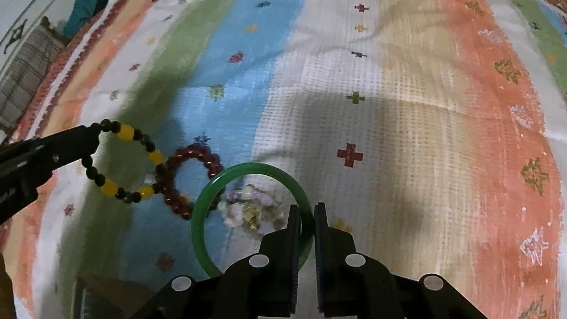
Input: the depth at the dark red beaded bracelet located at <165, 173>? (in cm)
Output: around 21 cm
